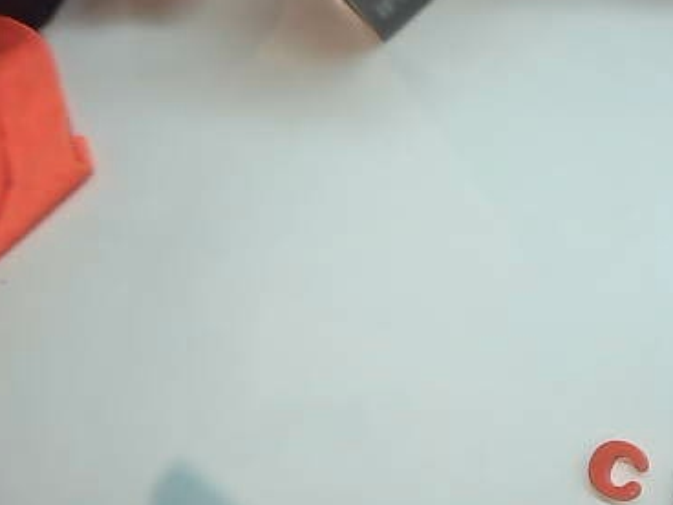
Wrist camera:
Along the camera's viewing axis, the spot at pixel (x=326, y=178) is 49.6cm out.
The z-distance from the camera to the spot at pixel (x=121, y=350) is 53.4cm.
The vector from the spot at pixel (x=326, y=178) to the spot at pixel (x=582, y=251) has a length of 17.0cm.
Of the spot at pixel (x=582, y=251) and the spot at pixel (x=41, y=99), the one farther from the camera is the spot at pixel (x=41, y=99).
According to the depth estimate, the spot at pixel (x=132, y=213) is 58.7cm from the camera.
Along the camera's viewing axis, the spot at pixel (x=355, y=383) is 42.3cm out.
